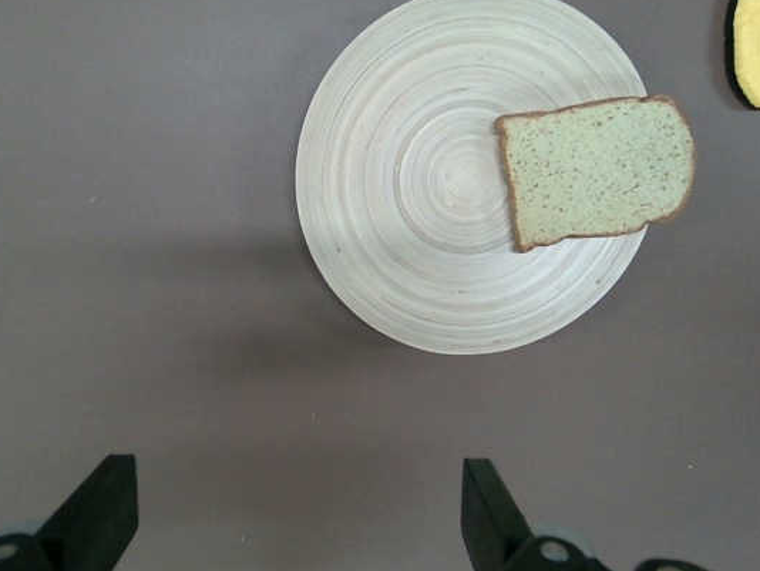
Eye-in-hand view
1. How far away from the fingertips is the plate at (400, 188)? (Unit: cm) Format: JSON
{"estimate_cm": 34.0}
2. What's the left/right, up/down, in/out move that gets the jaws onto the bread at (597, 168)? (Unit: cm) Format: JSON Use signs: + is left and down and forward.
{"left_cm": -21.9, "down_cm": -11.1, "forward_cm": 29.0}
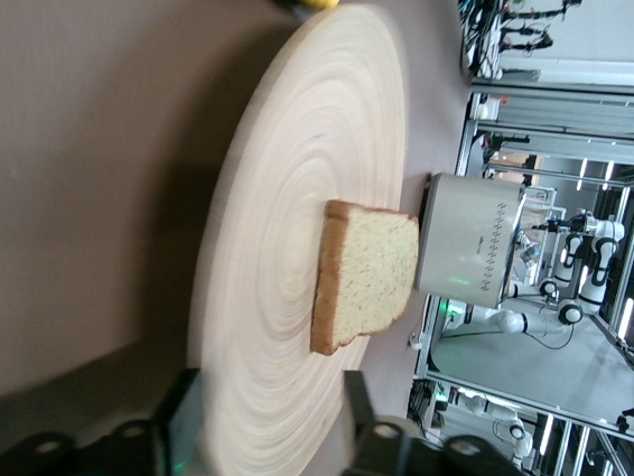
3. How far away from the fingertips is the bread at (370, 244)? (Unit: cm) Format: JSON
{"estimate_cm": 18.9}
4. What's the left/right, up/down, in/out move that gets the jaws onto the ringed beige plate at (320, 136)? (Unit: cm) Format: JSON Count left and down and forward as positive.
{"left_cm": -2.3, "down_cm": -10.9, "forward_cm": 10.9}
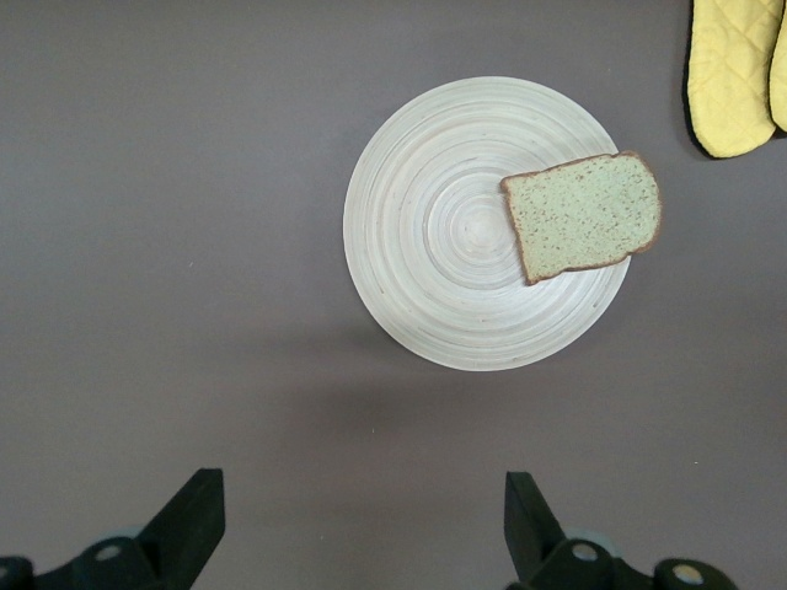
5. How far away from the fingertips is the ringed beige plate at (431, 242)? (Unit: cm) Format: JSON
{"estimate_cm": 37.6}
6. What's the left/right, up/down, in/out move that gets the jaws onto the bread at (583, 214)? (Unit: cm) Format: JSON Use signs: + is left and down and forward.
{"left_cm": -19.7, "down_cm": -12.1, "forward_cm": 32.6}
